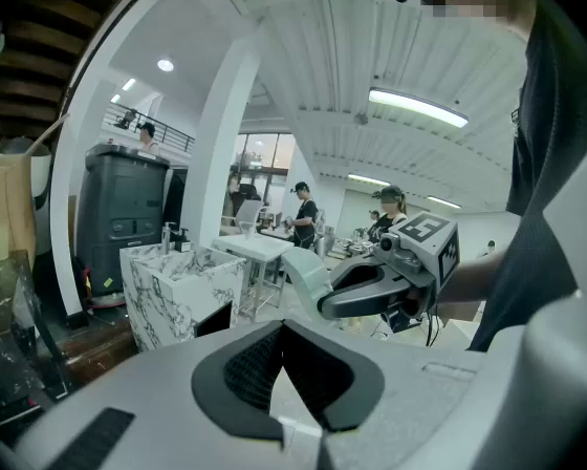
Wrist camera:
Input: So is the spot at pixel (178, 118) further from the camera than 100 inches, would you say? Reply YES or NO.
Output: YES
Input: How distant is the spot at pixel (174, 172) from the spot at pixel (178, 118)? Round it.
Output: 210 inches
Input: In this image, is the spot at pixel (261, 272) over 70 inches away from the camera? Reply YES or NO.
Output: NO
